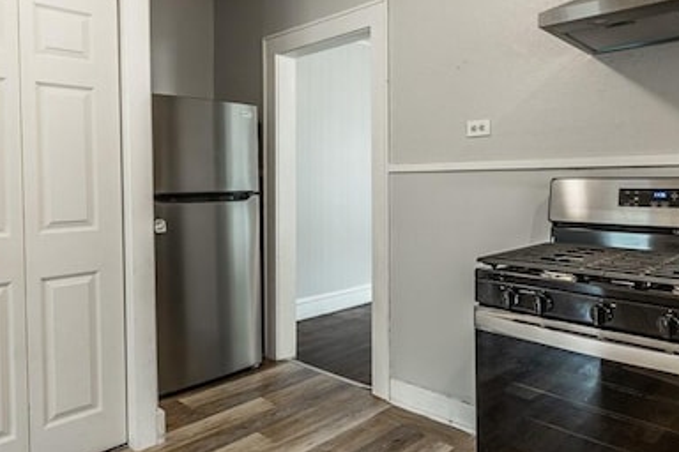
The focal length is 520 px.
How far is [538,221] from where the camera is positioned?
2181 mm

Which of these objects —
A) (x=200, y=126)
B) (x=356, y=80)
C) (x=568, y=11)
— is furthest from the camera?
(x=356, y=80)

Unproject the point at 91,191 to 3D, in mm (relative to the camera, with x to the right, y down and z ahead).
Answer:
(-1047, -151, 2217)

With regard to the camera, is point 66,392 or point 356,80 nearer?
point 66,392

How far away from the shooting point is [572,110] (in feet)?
6.75

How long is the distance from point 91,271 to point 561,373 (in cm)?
184

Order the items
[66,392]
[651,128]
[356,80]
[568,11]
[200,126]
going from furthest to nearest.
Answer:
[356,80] > [200,126] > [66,392] > [651,128] > [568,11]

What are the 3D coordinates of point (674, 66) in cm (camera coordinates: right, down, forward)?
(118, -57, 179)

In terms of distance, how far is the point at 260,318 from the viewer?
3.43 meters

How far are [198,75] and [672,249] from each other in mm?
3174

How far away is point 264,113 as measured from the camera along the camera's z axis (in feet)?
11.2

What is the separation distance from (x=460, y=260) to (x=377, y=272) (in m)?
0.51

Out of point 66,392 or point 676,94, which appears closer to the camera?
point 676,94

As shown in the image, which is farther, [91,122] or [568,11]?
[91,122]

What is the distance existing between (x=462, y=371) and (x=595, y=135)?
1.22 metres

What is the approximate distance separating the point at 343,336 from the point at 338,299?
0.79 m

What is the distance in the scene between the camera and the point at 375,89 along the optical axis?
8.97 ft

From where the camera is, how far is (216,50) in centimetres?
380

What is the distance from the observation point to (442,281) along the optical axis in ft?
8.38

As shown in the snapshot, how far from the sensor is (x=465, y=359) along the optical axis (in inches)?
98.0

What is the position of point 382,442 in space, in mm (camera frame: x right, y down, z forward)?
(195, 959, 2420)

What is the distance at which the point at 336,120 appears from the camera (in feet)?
15.4

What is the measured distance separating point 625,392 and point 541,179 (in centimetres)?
102
